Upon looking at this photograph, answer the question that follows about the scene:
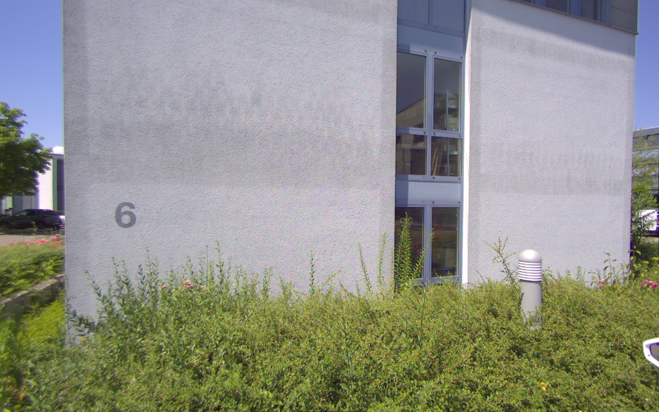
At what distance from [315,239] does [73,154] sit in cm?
409

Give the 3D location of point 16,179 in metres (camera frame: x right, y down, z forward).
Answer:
(-19.61, -1.75, 21.02)

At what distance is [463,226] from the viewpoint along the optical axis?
7.76m

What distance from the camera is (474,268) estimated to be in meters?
7.83

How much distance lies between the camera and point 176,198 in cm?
565

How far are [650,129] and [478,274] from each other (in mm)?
44282

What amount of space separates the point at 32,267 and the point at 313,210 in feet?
23.8

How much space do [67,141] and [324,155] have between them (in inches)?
161

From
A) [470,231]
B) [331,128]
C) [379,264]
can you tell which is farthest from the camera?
[470,231]

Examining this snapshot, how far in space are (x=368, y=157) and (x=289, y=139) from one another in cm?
164

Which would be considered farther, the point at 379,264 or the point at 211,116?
the point at 379,264

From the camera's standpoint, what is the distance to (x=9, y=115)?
21260 mm

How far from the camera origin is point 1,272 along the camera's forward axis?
701cm

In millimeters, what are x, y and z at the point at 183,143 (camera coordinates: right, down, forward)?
(-2479, -1045, 5657)

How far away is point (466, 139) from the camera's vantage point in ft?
25.2

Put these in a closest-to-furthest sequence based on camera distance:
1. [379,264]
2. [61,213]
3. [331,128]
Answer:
1. [61,213]
2. [331,128]
3. [379,264]

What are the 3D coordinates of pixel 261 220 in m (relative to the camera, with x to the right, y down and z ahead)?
(-1.29, 0.21, 6.14)

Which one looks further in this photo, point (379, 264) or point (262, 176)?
point (379, 264)

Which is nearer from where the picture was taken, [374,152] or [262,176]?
[262,176]

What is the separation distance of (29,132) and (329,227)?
967 inches

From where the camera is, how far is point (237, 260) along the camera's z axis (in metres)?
6.01

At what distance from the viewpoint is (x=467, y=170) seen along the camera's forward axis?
7748 millimetres

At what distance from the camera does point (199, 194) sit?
19.0 feet
